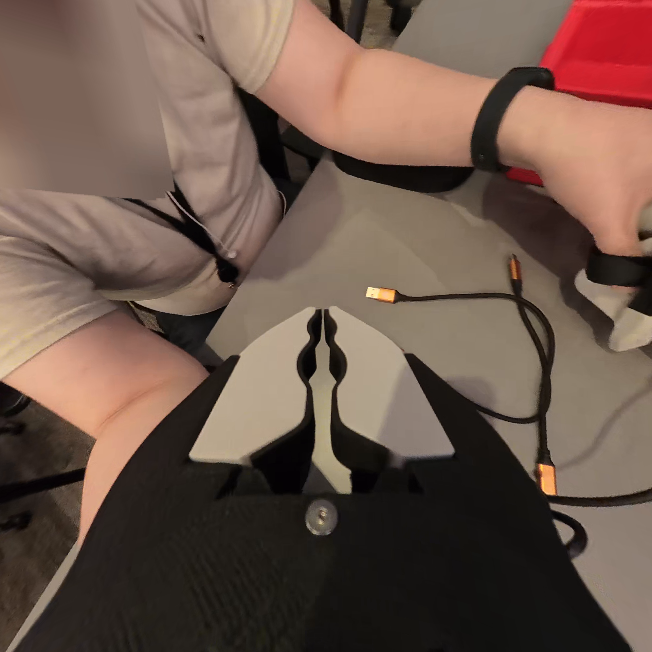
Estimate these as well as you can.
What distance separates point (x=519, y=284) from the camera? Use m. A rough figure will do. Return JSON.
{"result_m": 0.27}
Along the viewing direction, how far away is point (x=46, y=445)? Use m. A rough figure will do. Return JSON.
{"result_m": 1.18}
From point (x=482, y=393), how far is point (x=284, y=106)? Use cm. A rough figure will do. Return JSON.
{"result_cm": 37}
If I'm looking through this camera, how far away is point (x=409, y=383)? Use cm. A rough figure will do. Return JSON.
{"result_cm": 8}
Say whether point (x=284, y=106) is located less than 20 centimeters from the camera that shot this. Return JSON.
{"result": false}
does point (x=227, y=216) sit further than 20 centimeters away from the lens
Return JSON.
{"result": true}
